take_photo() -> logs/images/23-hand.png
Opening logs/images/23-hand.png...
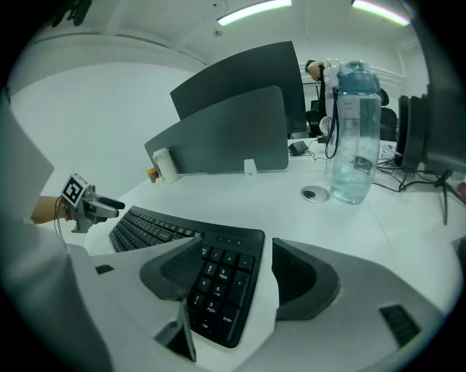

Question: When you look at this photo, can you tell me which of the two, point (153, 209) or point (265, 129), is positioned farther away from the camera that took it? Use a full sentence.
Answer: When point (153, 209) and point (265, 129) are compared by camera distance, the farther is point (153, 209).

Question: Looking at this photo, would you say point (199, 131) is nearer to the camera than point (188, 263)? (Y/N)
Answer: N

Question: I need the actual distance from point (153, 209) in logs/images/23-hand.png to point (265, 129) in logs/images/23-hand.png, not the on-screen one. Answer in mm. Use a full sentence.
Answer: Between point (153, 209) in logs/images/23-hand.png and point (265, 129) in logs/images/23-hand.png, the distance is 440 millimeters.

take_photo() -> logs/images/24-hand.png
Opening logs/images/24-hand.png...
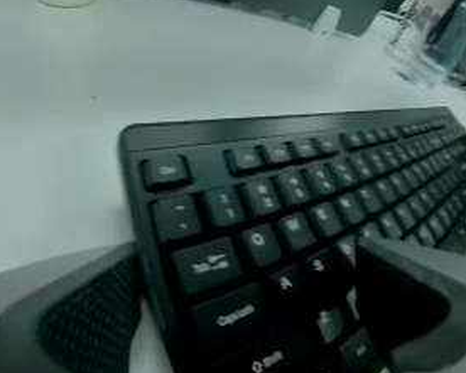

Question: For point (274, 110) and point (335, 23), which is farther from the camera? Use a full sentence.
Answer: Between point (274, 110) and point (335, 23), the one lying at greater depth is point (335, 23).

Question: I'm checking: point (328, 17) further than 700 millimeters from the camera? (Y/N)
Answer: N

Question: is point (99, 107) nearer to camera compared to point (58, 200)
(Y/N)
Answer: N

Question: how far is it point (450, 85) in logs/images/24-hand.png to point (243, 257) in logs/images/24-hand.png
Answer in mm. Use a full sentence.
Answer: Measured in 3D, the distance from point (450, 85) in logs/images/24-hand.png to point (243, 257) in logs/images/24-hand.png is 855 millimeters.

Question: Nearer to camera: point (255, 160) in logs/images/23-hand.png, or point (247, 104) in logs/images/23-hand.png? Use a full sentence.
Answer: Measured from the camera, the closer of point (255, 160) in logs/images/23-hand.png and point (247, 104) in logs/images/23-hand.png is point (247, 104) in logs/images/23-hand.png.

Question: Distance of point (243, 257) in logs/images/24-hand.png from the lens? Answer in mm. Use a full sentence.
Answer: The range from the camera to point (243, 257) in logs/images/24-hand.png is 110 millimeters.

